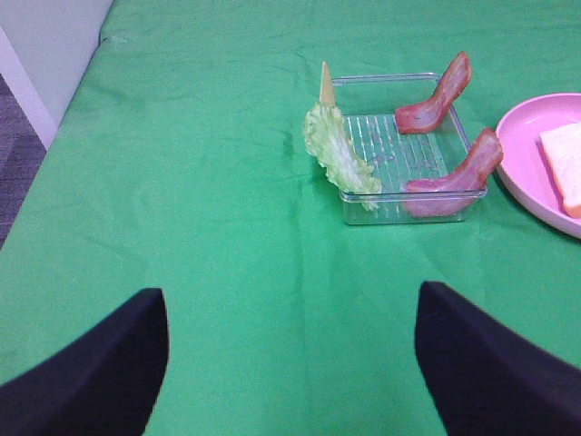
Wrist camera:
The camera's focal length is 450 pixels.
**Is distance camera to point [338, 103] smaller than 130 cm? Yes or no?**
yes

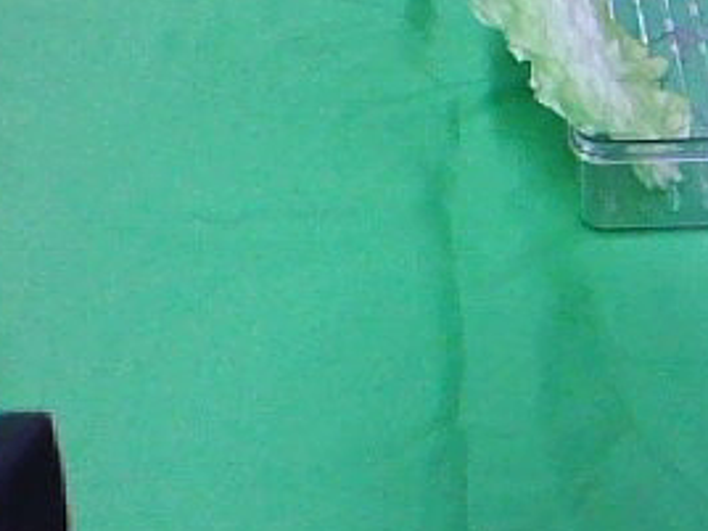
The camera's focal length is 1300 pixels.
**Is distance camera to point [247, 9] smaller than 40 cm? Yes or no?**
no

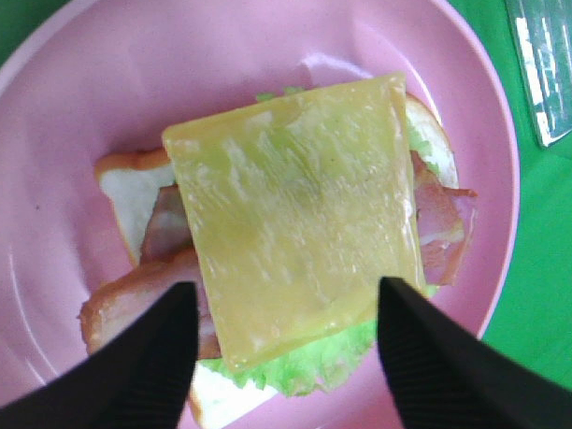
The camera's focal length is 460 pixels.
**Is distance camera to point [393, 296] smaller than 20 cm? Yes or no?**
yes

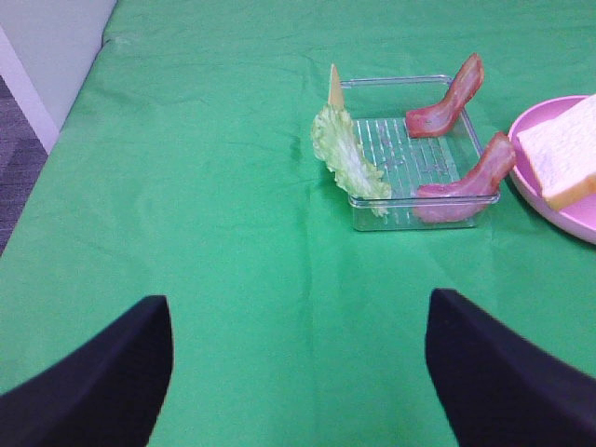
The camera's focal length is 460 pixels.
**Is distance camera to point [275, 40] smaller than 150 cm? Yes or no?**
yes

